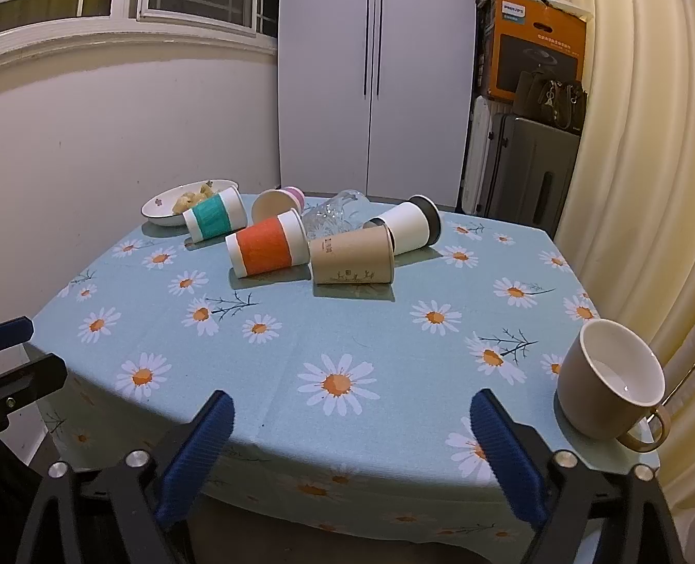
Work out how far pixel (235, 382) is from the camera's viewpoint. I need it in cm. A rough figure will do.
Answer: 25 cm.
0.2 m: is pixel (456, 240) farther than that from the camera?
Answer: Yes.
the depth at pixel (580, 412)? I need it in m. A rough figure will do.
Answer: 0.19 m.
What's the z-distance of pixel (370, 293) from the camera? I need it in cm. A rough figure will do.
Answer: 36 cm.
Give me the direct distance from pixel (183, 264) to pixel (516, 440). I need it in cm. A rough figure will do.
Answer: 45 cm.
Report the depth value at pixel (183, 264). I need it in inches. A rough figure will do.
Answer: 16 in.
